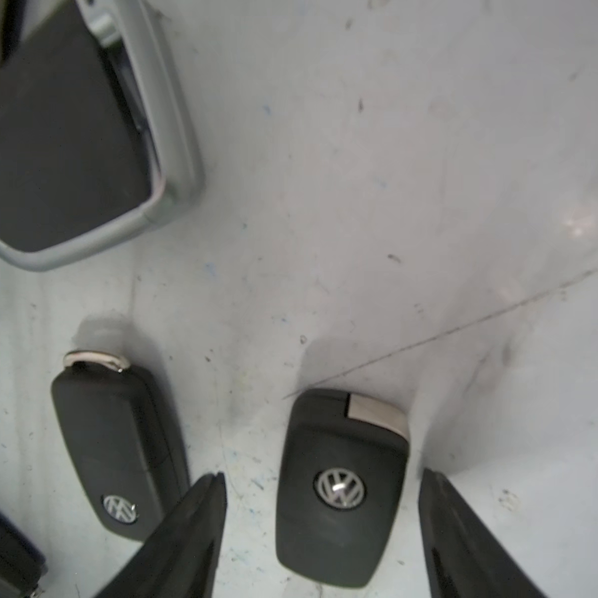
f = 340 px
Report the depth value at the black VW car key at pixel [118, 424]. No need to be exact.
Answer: Approximately 10 centimeters
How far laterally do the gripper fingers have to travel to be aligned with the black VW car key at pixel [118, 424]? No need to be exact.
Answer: 6 centimeters to the left
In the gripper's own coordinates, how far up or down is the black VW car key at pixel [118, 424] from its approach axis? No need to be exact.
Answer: 1 centimeter up
